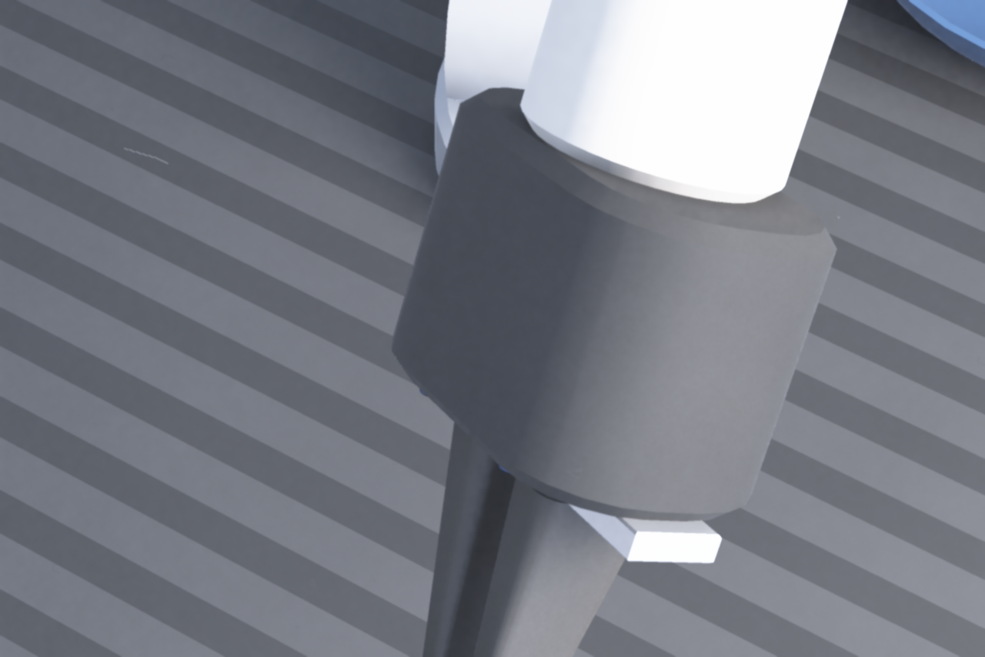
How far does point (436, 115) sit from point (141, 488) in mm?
166

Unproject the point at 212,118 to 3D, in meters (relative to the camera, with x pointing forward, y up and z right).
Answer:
(0.821, 0.077, -0.102)

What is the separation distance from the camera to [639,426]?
0.406 meters

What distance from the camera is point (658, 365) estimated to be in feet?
1.321

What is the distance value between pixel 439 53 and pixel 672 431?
45.3cm

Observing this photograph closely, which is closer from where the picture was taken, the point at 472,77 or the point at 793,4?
the point at 793,4

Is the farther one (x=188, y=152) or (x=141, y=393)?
(x=188, y=152)

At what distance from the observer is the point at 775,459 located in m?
0.747

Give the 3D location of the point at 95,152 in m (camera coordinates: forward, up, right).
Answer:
(0.811, 0.063, -0.143)

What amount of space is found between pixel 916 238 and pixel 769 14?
1.354ft

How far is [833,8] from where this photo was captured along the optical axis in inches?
16.16

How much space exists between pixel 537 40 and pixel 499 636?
0.301 m

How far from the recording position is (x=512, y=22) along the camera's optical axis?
70.4cm

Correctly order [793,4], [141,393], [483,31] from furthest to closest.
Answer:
[141,393] > [483,31] > [793,4]

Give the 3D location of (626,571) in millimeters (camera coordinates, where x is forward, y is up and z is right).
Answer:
(722, -78, 43)

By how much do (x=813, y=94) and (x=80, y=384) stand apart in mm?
394

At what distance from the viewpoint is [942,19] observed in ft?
2.591

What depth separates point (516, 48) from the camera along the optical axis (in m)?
0.710

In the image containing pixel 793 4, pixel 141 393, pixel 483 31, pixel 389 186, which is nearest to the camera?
pixel 793 4

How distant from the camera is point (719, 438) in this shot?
41.4 centimetres

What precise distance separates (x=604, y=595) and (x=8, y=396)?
1.162 ft

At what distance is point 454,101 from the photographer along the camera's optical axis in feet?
2.572

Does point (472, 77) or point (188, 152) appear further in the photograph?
point (188, 152)
